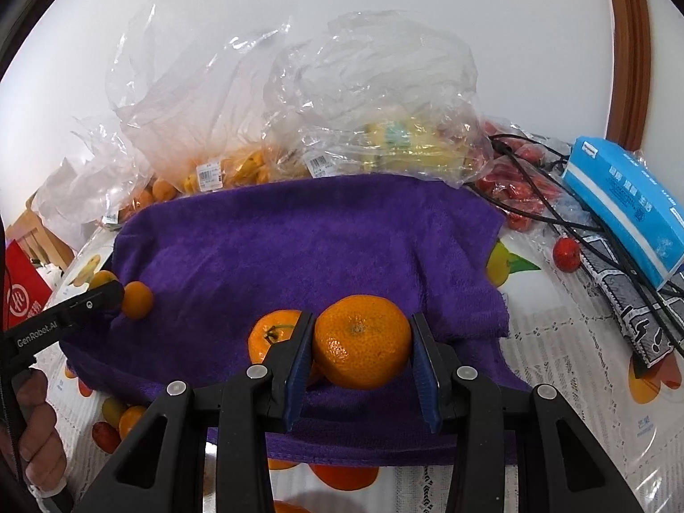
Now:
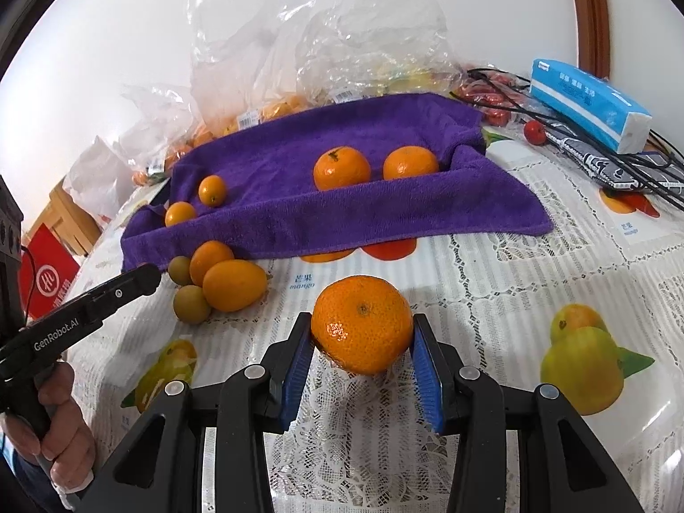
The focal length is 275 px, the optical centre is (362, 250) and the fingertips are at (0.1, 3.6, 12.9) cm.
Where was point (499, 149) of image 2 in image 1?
[519, 287]
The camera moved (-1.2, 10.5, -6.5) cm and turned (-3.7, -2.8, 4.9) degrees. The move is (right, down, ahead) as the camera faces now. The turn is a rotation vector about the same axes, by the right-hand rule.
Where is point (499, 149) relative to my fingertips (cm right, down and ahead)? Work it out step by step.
Same point in image 1: (519, 287)
Lens distortion: too large to triangulate
Depth ~ 23.2 cm
Right of the camera ~ 13.4 cm
Down from the camera ~ -9.9 cm
Offset = (right, down, depth) - fingertips = (13.4, -9.9, 23.2) - (0.1, 3.6, 12.9) = (13.3, -13.5, 10.3) cm
Between the fingers? no
